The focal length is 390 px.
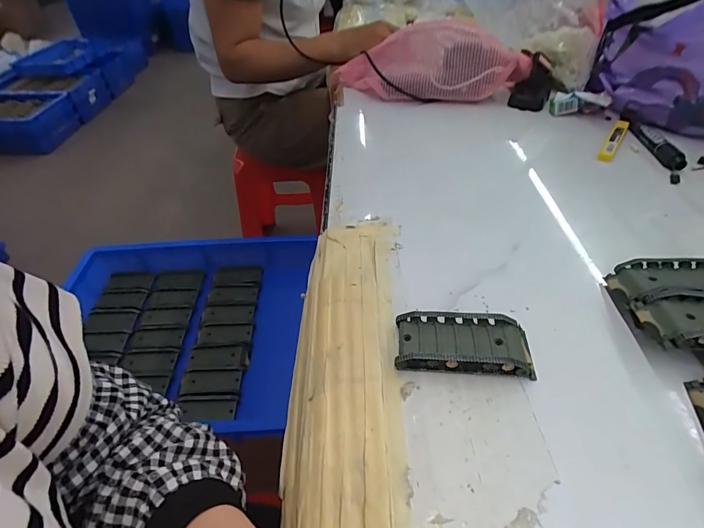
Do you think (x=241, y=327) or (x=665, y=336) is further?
(x=241, y=327)

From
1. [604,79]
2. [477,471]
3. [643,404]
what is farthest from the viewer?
[604,79]

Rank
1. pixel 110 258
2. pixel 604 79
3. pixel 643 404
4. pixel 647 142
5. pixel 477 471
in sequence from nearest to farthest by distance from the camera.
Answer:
pixel 477 471, pixel 643 404, pixel 647 142, pixel 604 79, pixel 110 258

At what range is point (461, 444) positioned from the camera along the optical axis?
24.7 centimetres

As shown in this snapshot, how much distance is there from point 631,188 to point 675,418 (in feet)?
1.58

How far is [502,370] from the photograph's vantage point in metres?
0.27

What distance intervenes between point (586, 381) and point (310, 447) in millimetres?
196

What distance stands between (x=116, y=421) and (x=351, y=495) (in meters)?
0.17

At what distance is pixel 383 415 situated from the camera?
0.846ft

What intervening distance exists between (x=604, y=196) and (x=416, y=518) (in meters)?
0.61

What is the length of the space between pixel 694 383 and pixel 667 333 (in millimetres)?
38

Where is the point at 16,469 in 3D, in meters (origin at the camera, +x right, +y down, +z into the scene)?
(-0.157, 0.096, 0.182)

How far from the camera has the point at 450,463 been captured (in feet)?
0.78

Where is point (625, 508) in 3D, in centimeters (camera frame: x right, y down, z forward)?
(15.5, 13.8, 22.1)

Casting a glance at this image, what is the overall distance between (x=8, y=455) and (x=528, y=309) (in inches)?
13.28

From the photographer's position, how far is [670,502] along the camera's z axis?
223 millimetres

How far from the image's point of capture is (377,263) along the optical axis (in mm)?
364

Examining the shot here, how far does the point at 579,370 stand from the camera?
0.28m

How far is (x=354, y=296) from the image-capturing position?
0.33m

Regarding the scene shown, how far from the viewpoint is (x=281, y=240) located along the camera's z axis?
74.9cm

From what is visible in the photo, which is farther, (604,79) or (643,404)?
(604,79)

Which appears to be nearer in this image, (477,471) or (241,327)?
(477,471)

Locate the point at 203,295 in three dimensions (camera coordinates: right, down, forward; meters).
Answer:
(-0.275, 0.059, 0.720)
